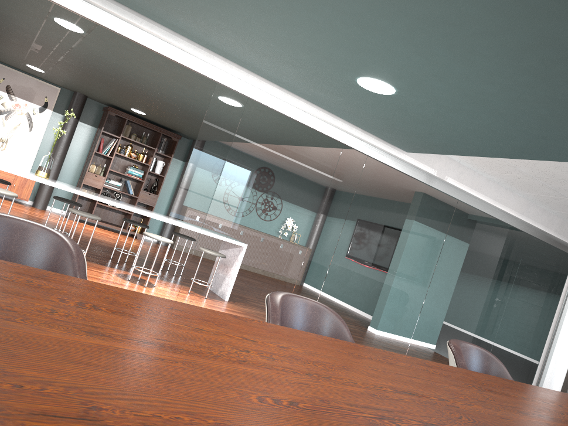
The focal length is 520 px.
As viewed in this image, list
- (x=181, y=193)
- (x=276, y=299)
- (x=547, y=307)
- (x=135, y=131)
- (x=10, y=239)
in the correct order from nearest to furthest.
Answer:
(x=10, y=239) < (x=276, y=299) < (x=181, y=193) < (x=547, y=307) < (x=135, y=131)

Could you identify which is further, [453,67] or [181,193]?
[181,193]

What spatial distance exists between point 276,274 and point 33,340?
11.8ft

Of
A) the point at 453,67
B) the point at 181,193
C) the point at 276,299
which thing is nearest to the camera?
the point at 276,299

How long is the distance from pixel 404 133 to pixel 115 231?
6499 mm

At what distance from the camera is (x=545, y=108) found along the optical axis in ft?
8.81

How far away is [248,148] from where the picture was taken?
13.4 feet

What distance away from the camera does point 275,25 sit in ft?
9.25

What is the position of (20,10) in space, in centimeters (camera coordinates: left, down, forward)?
(227, -174, 444)

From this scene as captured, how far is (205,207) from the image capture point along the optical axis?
3975mm

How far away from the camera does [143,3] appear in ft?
10.5

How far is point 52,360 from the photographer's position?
29.6 inches

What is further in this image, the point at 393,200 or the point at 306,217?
the point at 393,200

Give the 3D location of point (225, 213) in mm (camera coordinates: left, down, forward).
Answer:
(457, 0, 4052)

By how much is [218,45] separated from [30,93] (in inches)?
243

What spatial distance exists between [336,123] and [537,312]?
147 inches

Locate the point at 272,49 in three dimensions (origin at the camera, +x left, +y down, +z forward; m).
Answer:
(0.07, -1.02, 3.22)

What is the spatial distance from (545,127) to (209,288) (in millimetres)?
2587

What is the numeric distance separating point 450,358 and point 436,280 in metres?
2.86

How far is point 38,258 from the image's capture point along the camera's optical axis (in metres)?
1.59

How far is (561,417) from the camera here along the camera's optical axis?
70.4 inches

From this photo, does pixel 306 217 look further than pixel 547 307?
No

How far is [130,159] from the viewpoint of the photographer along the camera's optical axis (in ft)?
29.5
